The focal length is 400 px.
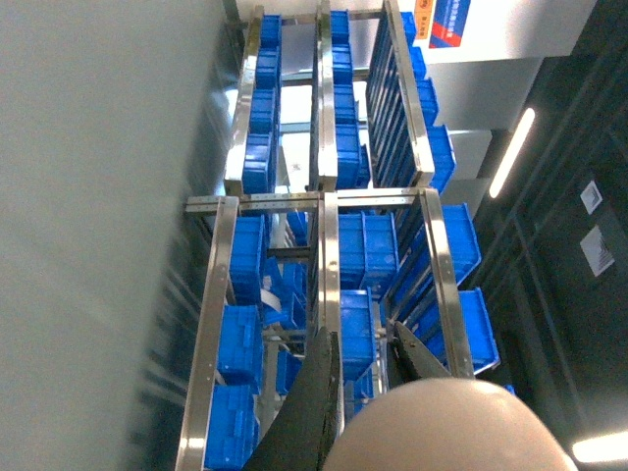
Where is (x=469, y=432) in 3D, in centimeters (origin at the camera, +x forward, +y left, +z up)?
(6.8, -2.5, -3.2)

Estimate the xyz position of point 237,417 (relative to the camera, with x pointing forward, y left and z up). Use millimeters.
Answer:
(1651, 365, -712)

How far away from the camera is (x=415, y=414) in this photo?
0.240 ft

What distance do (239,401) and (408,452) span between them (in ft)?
5.909

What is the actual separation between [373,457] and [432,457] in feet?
0.034

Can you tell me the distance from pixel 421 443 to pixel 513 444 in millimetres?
15

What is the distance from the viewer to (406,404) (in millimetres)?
76

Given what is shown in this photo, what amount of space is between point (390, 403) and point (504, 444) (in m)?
0.021

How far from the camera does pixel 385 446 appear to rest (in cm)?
7.0

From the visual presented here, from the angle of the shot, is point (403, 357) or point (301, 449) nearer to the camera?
point (301, 449)

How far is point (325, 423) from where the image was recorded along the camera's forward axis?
77mm

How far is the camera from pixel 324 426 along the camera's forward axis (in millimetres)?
76

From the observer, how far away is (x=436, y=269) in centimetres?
192.0

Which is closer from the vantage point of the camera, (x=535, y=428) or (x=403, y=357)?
(x=535, y=428)

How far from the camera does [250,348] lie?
1.860m

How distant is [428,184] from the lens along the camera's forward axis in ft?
7.314

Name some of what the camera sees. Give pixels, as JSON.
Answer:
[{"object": "stainless-steel rack", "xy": [323, 201]}]
